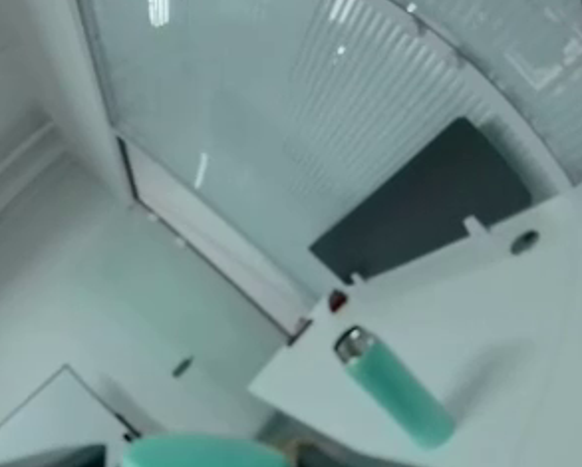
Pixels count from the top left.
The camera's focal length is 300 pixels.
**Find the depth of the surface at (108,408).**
1.790 m

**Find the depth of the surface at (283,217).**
1.363 m

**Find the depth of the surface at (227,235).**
2.452 m

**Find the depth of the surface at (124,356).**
2.254 m

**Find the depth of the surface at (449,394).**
0.442 m

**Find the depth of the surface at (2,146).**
2.075 m

